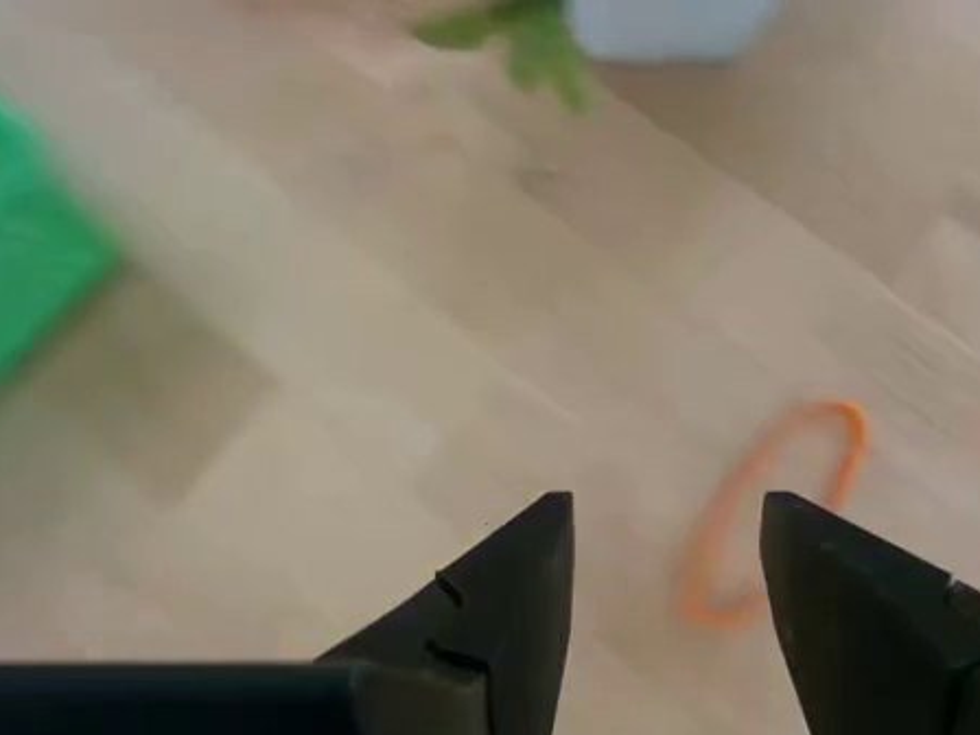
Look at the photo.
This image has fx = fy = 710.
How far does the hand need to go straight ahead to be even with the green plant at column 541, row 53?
6.2 cm
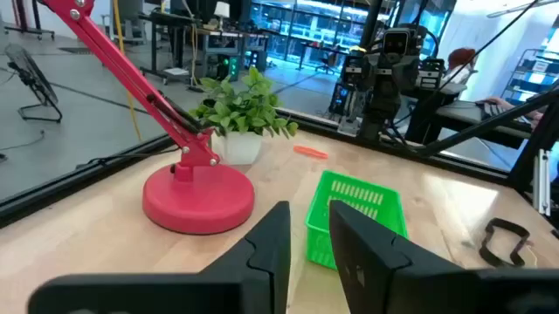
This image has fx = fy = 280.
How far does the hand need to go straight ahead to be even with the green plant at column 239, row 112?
34.0 cm
